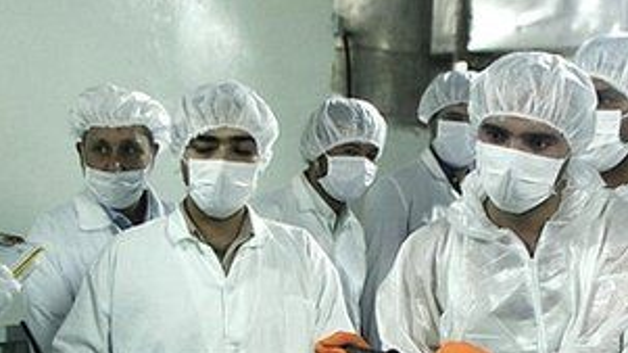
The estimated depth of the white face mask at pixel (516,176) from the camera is 2162 millimeters.
